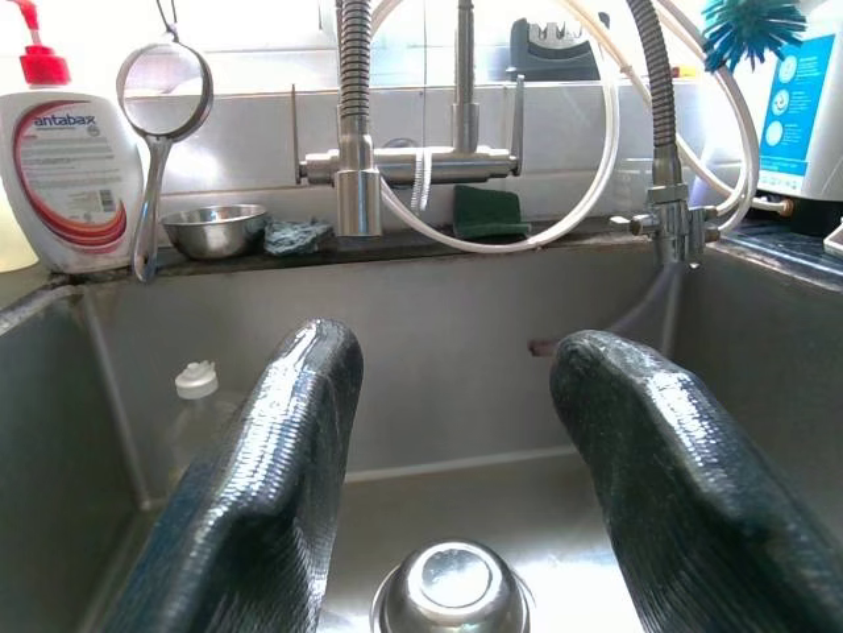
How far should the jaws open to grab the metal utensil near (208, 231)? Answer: ~7.3 cm
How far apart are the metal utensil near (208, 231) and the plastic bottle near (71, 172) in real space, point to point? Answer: ~10.3 cm
